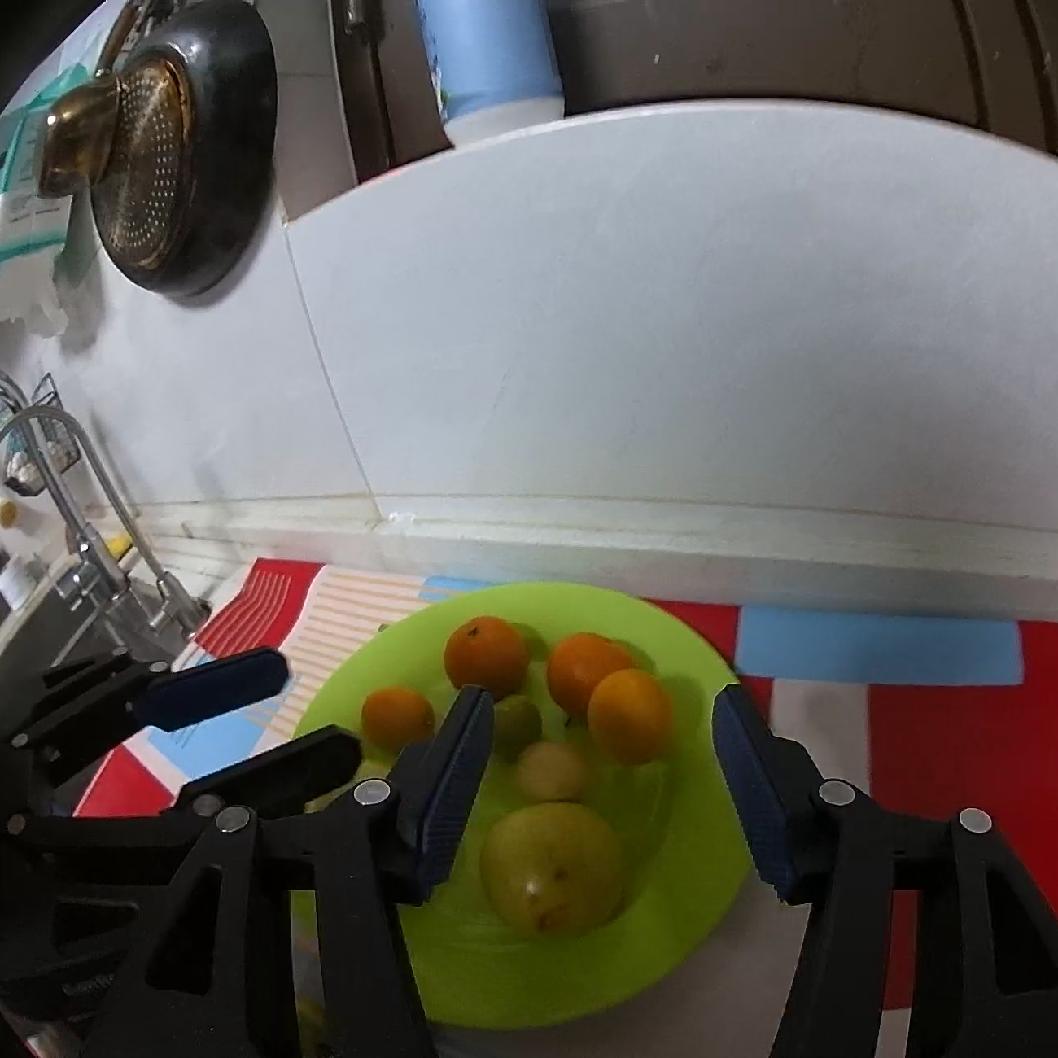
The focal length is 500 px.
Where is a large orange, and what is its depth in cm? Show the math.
Position in the image: (579, 659)
Endpoints: (552, 697), (611, 641)
Size in pixels = sqrt((611 - 552)^2 + (697 - 641)^2) = 81 px
True size: about 3.5 cm
Depth = focal length * true size / size in pixels = 500 * 3.5 / 81 = 21.6 cm
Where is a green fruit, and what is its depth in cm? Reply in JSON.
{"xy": [553, 861], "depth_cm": 12.9}
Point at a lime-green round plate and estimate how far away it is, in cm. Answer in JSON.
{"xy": [670, 810], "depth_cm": 17.6}
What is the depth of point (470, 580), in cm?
30.3
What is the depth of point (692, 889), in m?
0.14
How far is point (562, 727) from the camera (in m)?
0.22
